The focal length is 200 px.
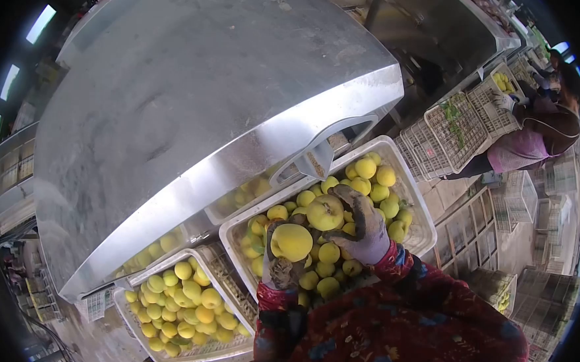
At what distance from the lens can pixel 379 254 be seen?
289 mm

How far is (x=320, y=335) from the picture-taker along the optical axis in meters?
0.271

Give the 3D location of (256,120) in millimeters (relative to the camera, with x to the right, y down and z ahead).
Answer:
(-33, -61, 194)

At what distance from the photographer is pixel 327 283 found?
1.692ft

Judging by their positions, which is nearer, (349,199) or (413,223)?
(349,199)

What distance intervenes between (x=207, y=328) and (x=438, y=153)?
50.69 inches

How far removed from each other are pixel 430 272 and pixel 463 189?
5.246ft

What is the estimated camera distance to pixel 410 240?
1.883 ft

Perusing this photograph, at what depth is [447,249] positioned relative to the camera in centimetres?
132.8

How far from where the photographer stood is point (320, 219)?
0.312 m

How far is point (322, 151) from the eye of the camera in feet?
1.366

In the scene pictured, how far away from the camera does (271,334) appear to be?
302 millimetres

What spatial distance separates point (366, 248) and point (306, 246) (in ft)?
0.308

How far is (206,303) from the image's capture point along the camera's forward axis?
50.2cm

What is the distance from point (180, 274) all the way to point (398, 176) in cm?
75.4

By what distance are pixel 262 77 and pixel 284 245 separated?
0.225m

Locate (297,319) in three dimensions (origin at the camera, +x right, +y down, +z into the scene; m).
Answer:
(0.013, 0.248, 0.304)

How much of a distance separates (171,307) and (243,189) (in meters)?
0.532

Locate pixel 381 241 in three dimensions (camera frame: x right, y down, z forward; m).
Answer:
(0.146, 0.096, 0.289)
